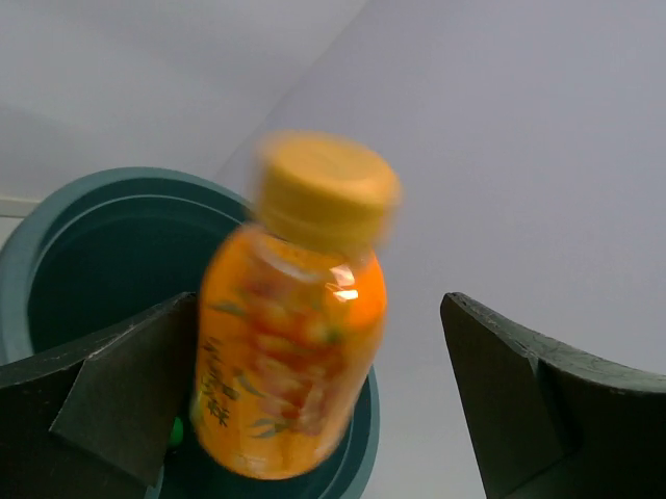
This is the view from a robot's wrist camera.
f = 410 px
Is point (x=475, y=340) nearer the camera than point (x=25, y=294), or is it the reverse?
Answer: Point (x=475, y=340).
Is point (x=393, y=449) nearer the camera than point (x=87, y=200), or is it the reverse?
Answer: Point (x=87, y=200).
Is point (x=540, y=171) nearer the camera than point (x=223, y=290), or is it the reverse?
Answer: Point (x=223, y=290).
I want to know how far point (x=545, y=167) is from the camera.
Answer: 38.0 centimeters.
